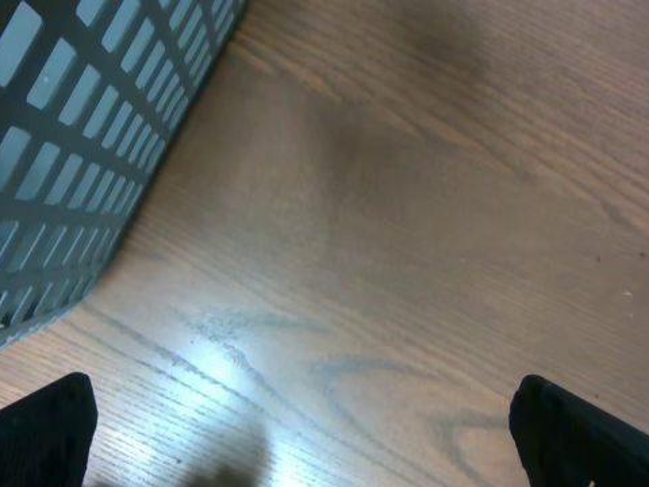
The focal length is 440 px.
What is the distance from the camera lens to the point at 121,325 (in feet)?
1.187

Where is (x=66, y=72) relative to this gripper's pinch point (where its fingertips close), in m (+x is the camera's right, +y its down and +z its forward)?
(-0.091, -0.099, 0.065)

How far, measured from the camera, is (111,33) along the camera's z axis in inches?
7.00

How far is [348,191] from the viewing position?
1.240 ft

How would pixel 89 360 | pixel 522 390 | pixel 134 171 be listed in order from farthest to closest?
pixel 89 360 → pixel 134 171 → pixel 522 390

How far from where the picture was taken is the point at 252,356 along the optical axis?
1.206 feet

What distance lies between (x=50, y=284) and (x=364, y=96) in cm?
28.1

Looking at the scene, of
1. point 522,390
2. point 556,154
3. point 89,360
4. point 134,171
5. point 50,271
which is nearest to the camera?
point 522,390

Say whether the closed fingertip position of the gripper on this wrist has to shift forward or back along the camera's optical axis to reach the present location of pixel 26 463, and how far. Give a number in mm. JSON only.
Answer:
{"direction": "back", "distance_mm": 20}

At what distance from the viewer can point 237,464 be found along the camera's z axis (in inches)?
14.32

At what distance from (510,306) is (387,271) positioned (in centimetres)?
10.9

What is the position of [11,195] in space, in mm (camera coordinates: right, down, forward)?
(-125, -19, 167)

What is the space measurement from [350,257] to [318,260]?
2.8 cm

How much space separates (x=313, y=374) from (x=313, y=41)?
286 millimetres

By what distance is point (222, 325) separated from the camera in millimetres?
367

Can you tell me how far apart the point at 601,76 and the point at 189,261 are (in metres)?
0.392

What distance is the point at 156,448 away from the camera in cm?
36.0

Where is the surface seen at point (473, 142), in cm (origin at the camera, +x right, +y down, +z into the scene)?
(12.8, -8.7, 38.6)

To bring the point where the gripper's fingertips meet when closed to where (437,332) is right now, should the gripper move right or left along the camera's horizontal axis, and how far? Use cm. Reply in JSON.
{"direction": "right", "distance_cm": 10.1}

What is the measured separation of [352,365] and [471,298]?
116mm

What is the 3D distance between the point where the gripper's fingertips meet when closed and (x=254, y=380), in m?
0.289

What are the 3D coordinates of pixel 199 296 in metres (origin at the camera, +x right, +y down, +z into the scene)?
(-0.106, 0.045, 0.367)

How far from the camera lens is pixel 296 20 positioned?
15.01 inches

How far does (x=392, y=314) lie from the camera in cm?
37.6

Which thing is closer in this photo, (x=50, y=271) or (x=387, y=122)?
(x=50, y=271)

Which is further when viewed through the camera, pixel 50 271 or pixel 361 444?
pixel 361 444
